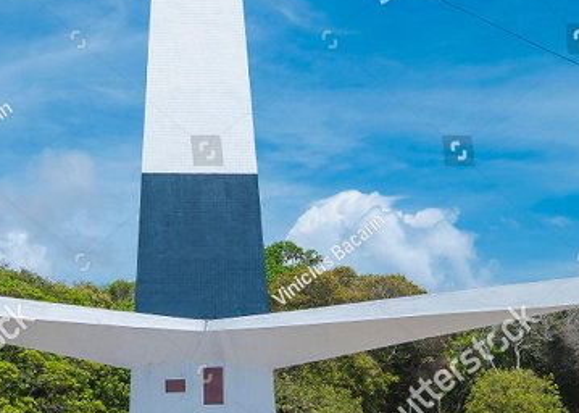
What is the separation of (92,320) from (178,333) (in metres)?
2.17

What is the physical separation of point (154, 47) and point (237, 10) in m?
2.32

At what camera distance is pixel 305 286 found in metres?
35.6

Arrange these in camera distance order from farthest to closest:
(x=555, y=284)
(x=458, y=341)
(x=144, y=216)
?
(x=458, y=341) > (x=144, y=216) > (x=555, y=284)

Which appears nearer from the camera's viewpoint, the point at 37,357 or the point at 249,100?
the point at 249,100

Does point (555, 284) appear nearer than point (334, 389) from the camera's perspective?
Yes

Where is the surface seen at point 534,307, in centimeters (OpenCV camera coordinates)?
(442, 182, 1866)

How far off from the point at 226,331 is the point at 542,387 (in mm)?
14065

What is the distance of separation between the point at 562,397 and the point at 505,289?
22.6m

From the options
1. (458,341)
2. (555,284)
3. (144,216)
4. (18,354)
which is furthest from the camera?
(458,341)

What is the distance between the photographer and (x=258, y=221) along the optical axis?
23287 mm

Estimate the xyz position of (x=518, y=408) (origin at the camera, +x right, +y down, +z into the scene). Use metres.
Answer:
(6.65, 5.90, 30.10)

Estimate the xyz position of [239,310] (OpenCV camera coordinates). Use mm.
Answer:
(-1144, 2364, 22838)

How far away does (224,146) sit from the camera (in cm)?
2351

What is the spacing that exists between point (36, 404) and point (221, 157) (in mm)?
11463

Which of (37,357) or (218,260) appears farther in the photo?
(37,357)

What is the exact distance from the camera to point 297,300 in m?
35.4

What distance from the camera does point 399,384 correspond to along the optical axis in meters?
38.6

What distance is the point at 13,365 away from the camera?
29.7 metres

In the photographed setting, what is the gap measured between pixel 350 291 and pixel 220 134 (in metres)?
13.2

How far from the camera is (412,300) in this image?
1947 cm

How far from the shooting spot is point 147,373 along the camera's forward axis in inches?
906

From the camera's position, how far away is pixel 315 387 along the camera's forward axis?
31.7m
